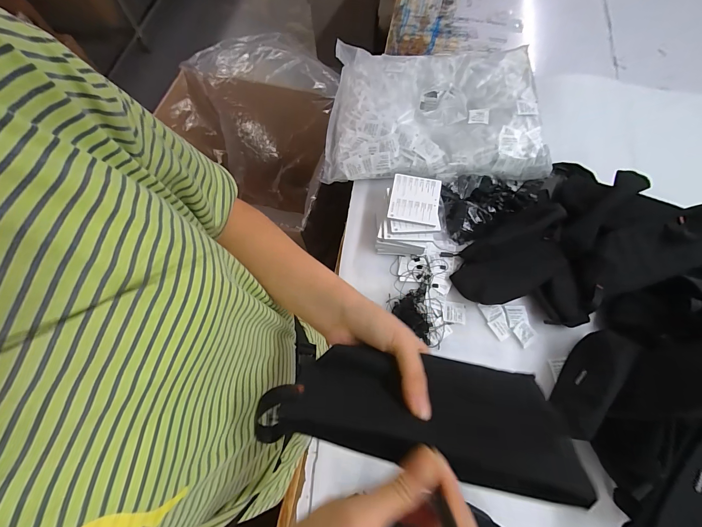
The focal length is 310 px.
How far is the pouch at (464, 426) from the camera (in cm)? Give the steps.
Edges: (255, 411), (591, 482)
Actual size ~ 24.5 cm
Size in the image = sqrt((591 - 255)**2 + (482 - 411)**2) = 343 px
Distance = focal length * actual size / size in the image = 310 * 24.5 / 343 = 22.1 cm
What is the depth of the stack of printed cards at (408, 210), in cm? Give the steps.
Edges: (408, 175), (408, 255)
Actual size ~ 15.5 cm
Size in the image = 255 - 175 = 80 px
Distance = focal length * actual size / size in the image = 310 * 15.5 / 80 = 60.1 cm
